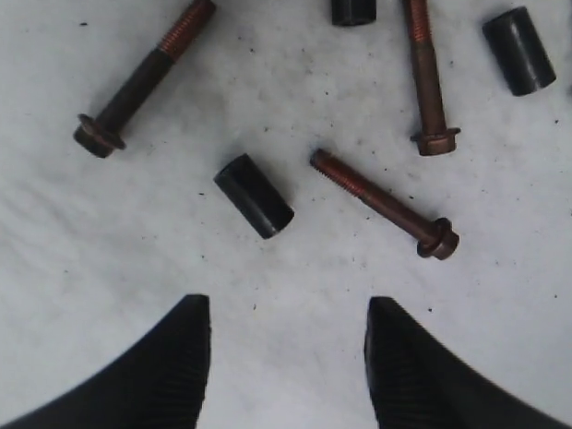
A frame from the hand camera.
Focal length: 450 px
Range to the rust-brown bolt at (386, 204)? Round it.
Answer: It's about 20 cm away.
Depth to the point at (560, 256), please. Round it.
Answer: Roughly 22 cm.
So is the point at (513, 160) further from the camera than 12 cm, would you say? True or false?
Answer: true
